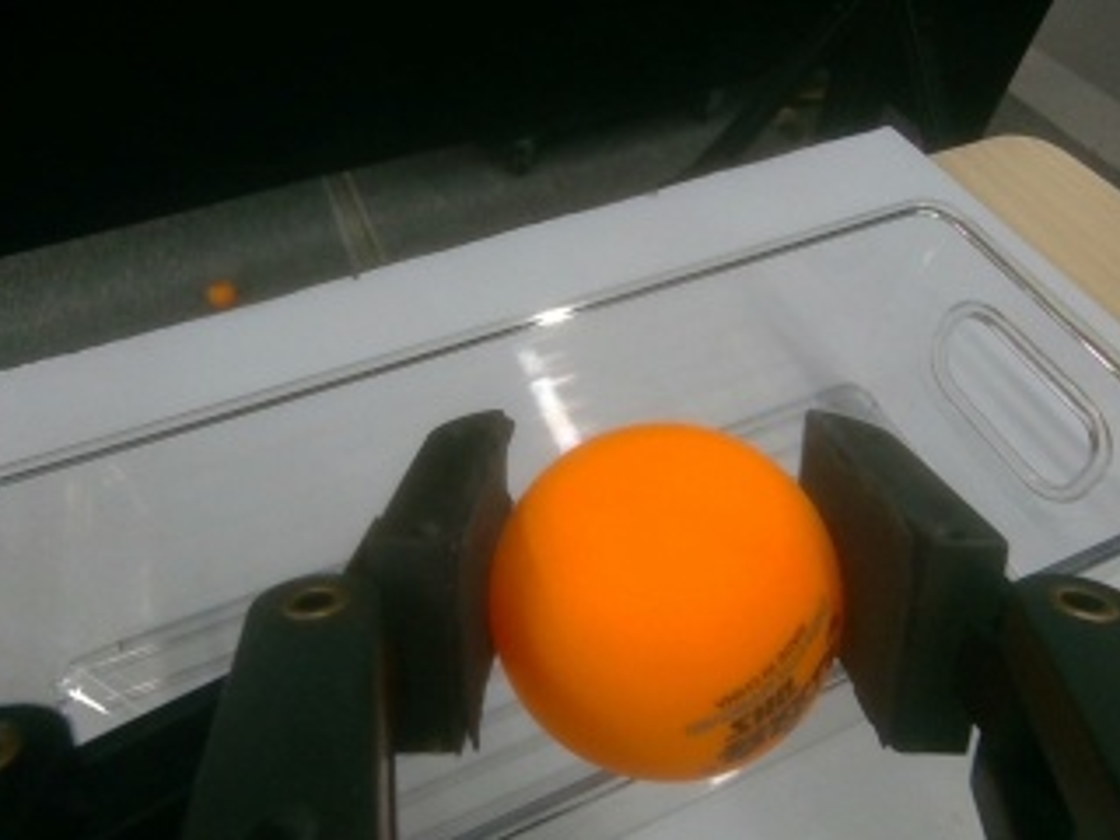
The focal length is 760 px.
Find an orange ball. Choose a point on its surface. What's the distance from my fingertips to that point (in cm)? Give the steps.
Where the fingertips would meet: pixel (646, 464), depth: about 11.2 cm
Orange ball: pixel (666, 596), depth: about 7.6 cm
Forward = object depth - fingertip depth = 7.6 - 11.2 = -3.6 cm
Right of the fingertips: about -0.1 cm
Down from the fingertips: about 1.1 cm
Straight-line distance = sqrt(forward^2 + right^2 + down^2) = sqrt((-3.6)^2 + (-0.1)^2 + 1.1^2) = 3.8 cm
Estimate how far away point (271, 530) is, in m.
0.219
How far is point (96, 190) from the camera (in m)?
1.066
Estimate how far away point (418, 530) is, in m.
0.074
